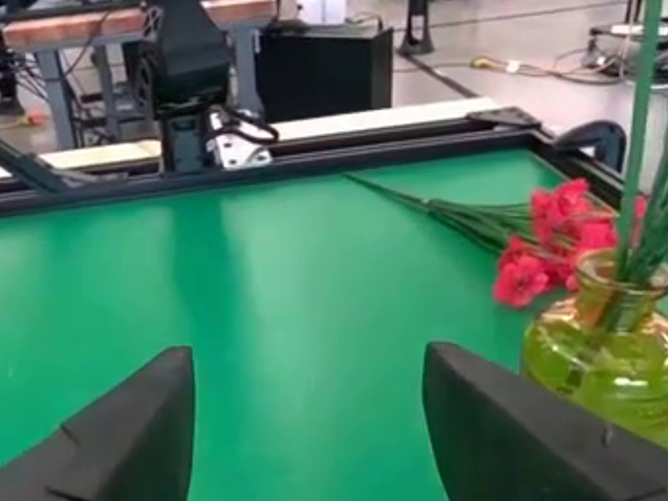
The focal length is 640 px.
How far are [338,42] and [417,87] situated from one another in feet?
4.182

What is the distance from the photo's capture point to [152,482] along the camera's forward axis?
0.247 feet

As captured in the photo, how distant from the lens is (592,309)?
263mm

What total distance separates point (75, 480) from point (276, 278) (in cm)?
44.8

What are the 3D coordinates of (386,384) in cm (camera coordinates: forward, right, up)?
(39.7, 3.0, -8.2)

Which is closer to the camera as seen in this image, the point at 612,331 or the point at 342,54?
the point at 612,331

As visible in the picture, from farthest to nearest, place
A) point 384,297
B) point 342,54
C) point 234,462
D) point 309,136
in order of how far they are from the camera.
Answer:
point 342,54 > point 309,136 > point 384,297 > point 234,462

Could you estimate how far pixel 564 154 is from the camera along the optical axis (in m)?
0.669

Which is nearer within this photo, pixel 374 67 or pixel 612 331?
pixel 612 331

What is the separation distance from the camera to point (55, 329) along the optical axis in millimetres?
448

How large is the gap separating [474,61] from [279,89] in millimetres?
1857

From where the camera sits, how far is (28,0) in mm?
1924

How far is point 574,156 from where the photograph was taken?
0.663 metres

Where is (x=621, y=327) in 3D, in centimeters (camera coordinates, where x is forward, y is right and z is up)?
(26.0, 10.8, -2.9)

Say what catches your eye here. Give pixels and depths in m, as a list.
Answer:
- yellow vase (604, 346): 0.263 m

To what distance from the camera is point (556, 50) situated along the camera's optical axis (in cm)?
414.6

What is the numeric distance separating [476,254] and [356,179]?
17.6 centimetres

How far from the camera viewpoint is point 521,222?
1.725 feet
